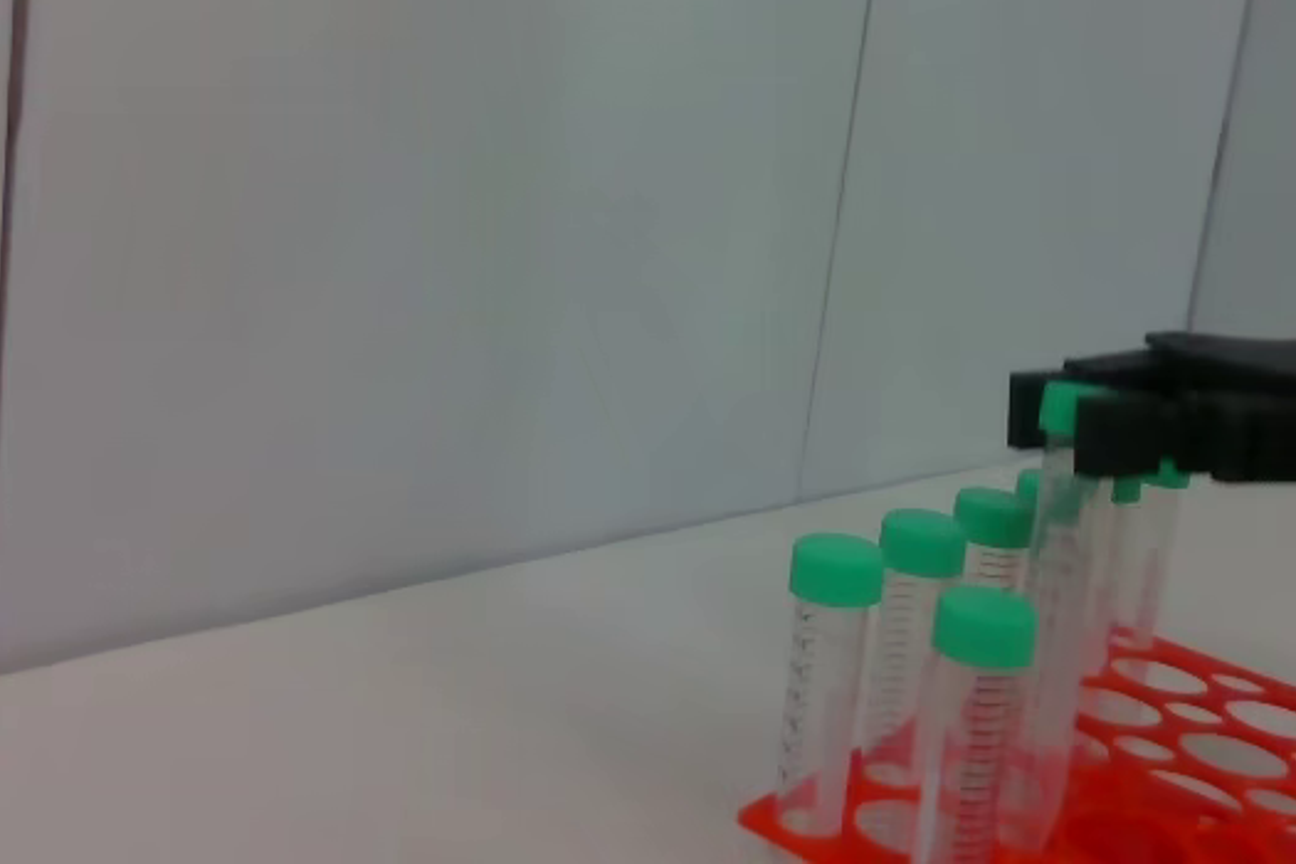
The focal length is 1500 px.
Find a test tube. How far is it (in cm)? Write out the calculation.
Location: (924, 541)
Endpoints: (902, 782), (925, 509)
Apparent size = √((925 − 902)² + (782 − 509)²) = 274 px
Actual size ≈ 6.4 cm
Distance from the camera = focal length × actual size ÷ apparent size = 1500 × 6.4 ÷ 274 = 35.0 cm
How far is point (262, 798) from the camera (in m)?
0.430
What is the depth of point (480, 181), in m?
0.591
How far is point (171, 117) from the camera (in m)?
0.499
